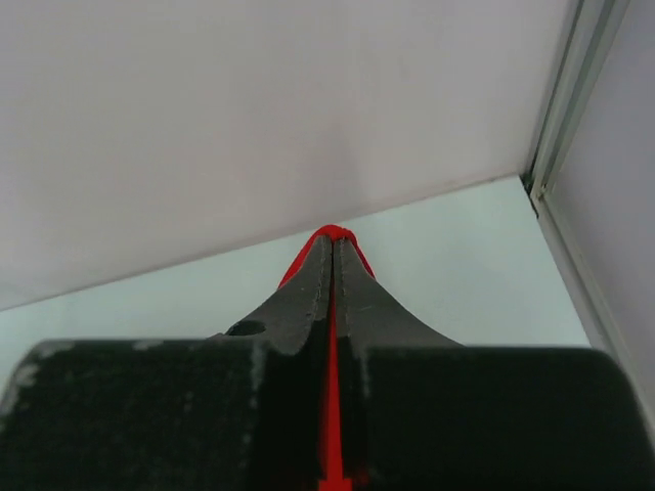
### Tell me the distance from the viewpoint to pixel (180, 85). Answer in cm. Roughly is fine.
Estimated at 32cm.

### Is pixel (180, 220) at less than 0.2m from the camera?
no

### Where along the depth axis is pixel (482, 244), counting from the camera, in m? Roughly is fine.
It's about 0.53m away.

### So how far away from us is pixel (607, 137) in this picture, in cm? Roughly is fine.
Roughly 35cm from the viewpoint.

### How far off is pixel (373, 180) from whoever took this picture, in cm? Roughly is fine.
Estimated at 45cm.

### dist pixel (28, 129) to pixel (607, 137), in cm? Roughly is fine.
Close to 50cm.

